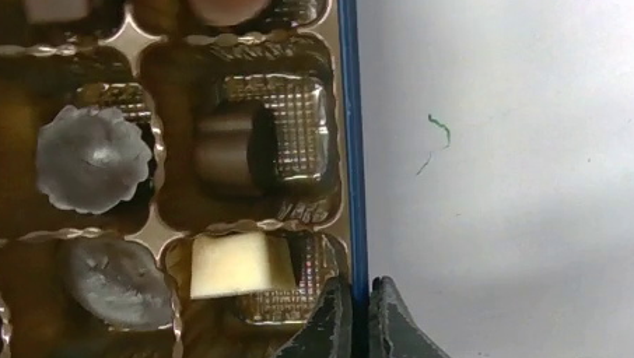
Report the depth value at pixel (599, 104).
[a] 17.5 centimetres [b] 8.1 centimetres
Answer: a
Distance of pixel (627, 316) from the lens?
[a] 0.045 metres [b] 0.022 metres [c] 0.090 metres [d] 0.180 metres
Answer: d
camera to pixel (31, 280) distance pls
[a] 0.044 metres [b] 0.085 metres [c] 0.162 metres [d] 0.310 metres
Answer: c
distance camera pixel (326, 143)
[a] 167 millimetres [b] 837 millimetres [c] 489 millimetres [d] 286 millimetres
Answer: a
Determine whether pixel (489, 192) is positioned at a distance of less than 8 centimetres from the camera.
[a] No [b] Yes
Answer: a
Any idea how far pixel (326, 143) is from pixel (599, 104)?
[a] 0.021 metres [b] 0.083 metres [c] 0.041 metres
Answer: b
